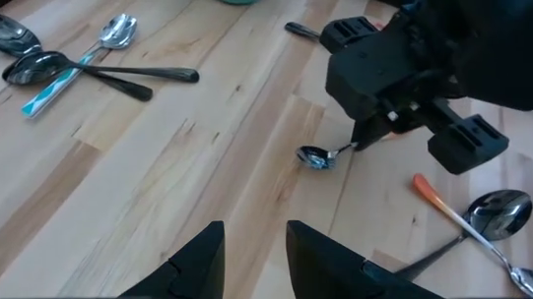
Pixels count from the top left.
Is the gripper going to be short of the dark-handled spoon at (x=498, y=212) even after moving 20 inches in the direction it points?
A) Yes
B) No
B) No
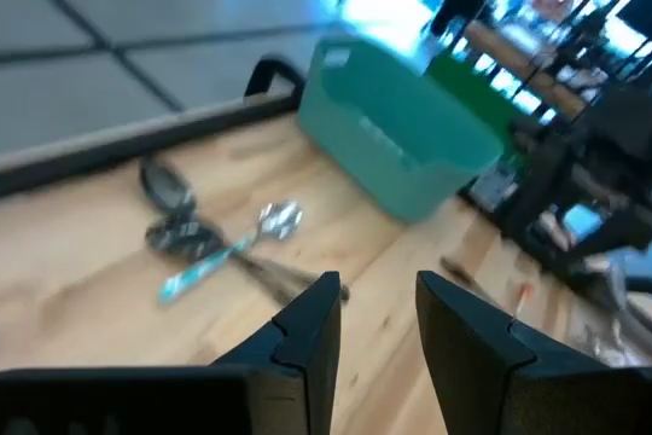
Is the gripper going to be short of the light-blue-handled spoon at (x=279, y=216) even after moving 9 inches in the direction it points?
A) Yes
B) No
A) Yes
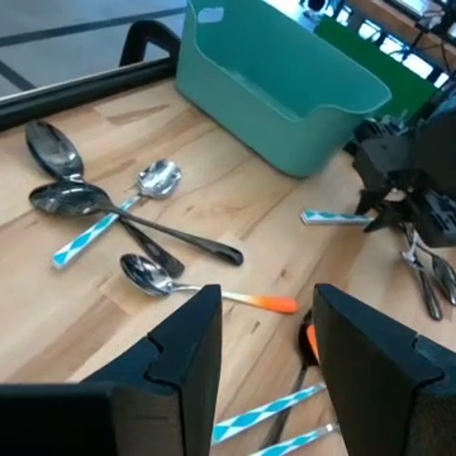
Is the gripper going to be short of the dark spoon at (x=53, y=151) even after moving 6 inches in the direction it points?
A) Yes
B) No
A) Yes
